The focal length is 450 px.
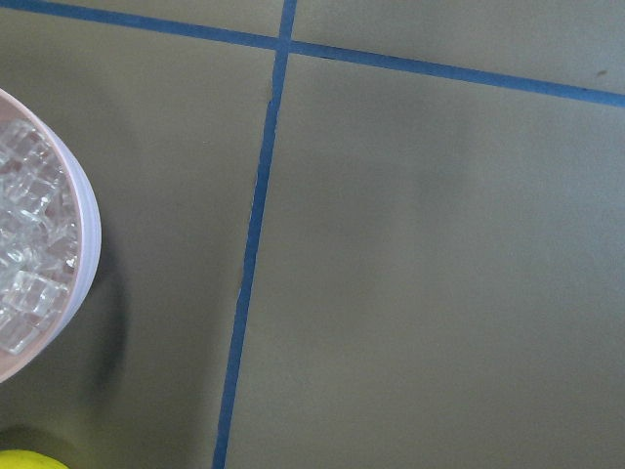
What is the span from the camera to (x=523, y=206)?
1.217ft

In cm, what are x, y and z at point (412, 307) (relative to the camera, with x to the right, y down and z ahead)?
(8.1, 6.1, 37.1)

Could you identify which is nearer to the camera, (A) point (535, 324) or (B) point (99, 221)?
(B) point (99, 221)

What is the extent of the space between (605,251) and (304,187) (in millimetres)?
255

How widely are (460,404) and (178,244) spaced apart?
26.6 cm

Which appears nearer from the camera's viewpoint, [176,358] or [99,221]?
[99,221]

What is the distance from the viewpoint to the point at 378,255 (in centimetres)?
36.9

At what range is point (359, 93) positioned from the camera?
366 mm

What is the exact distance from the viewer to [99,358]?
365mm

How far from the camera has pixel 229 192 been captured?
0.365 m

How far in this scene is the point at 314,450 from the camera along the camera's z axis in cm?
37.0

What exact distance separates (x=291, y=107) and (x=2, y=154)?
0.209 metres

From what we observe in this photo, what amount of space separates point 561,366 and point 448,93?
24.4 cm

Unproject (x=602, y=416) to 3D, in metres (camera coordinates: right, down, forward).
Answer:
(0.241, 0.153, 0.375)

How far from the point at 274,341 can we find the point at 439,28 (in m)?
0.288

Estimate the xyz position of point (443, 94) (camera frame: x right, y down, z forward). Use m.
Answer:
(0.106, -0.113, 0.368)

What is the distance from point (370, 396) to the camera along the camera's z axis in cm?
37.1

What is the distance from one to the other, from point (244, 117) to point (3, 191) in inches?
6.97

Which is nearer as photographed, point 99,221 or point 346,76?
point 99,221

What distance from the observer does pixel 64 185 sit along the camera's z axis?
31.1 centimetres

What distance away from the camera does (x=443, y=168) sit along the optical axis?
0.369 metres
